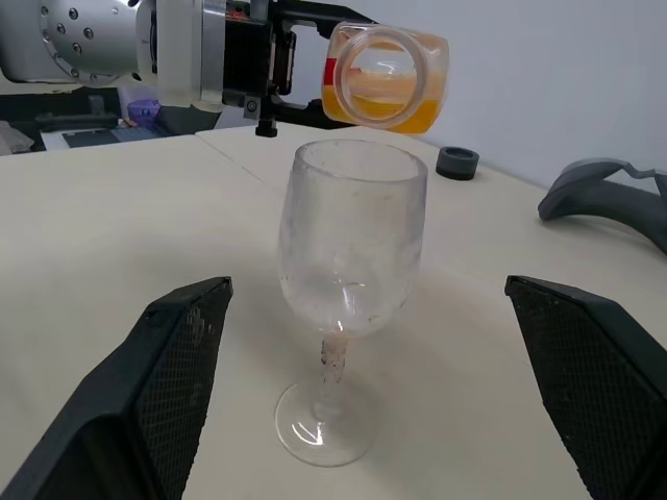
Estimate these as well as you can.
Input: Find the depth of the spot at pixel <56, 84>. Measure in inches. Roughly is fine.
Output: 9 inches
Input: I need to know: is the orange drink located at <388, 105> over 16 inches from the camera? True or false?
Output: false
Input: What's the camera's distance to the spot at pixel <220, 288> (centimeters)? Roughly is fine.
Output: 10 centimeters
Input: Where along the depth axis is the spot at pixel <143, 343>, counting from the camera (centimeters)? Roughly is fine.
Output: 7 centimeters
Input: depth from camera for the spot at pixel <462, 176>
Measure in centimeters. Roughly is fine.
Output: 65 centimeters
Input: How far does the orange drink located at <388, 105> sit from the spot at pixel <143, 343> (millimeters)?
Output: 157 millimeters
